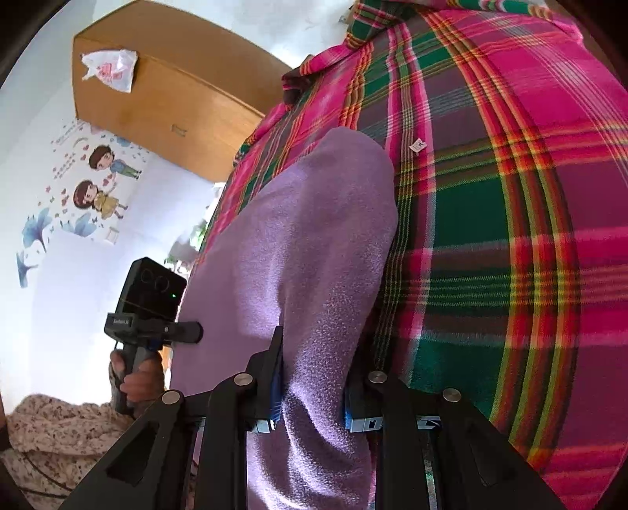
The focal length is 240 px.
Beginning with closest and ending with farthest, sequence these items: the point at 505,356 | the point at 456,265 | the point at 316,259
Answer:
the point at 505,356, the point at 456,265, the point at 316,259

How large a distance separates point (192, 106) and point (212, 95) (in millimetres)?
144

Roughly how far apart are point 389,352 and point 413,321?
1.8 cm

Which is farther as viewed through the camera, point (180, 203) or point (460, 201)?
point (180, 203)

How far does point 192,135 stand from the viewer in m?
1.113

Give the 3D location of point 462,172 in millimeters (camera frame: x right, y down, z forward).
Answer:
(78, -50, 100)

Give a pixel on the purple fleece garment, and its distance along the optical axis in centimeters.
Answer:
[298,275], 11.3 centimeters

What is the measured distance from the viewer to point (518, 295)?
0.065 metres

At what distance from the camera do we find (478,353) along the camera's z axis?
0.233 ft

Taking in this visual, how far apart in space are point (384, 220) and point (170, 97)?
53.10 inches

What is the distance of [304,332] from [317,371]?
18mm

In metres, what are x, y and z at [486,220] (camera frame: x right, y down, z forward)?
(0.076, -0.022, 0.085)

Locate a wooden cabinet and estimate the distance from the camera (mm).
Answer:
(165, 106), 890 mm

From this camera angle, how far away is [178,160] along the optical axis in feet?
4.467

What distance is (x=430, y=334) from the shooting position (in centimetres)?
9.0

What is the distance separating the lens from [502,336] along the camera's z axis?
66 mm

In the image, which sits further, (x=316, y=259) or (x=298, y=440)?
(x=316, y=259)

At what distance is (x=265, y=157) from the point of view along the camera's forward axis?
412mm

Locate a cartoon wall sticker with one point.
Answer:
(98, 177)

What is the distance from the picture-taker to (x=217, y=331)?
16.3 centimetres
